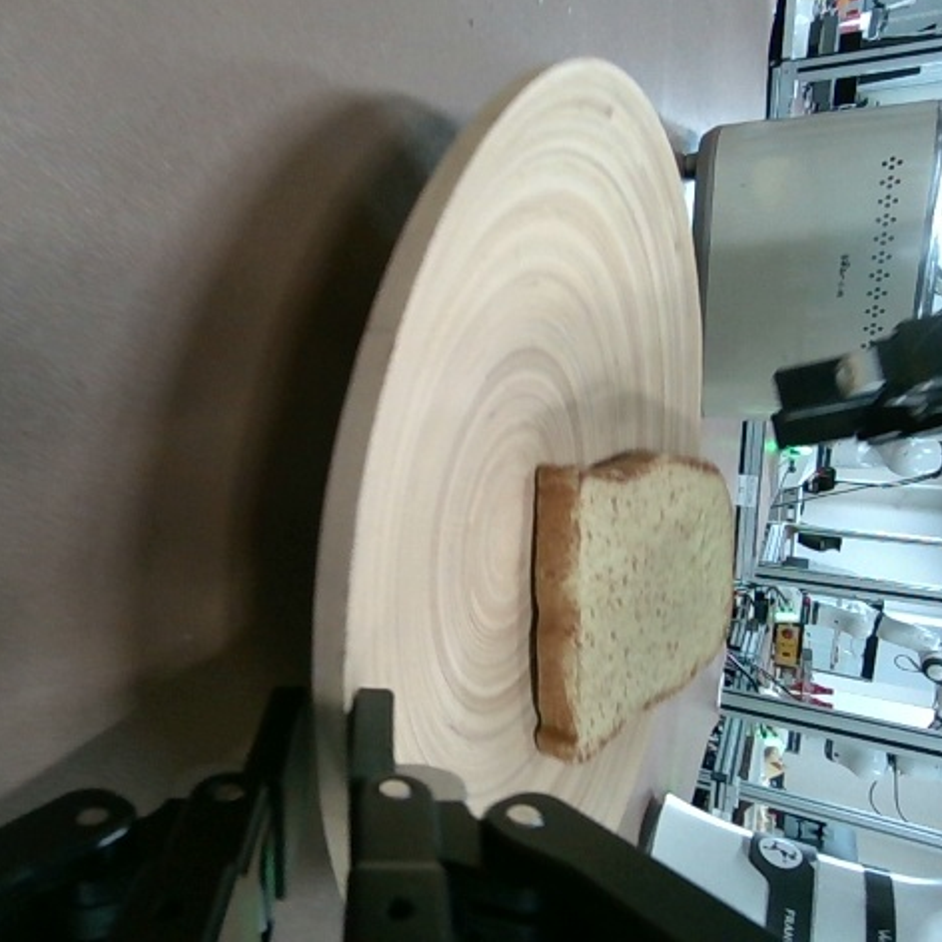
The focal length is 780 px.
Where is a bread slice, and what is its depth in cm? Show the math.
Pixel: (635, 531)
Edges: (632, 454), (632, 717)
Apparent span = 717 - 454 = 263 px
Actual span ~ 11.2 cm
Distance = focal length * actual span / apparent span = 780 * 11.2 / 263 = 33.2 cm
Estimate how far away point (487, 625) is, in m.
0.260
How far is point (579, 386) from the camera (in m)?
0.296
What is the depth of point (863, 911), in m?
0.687
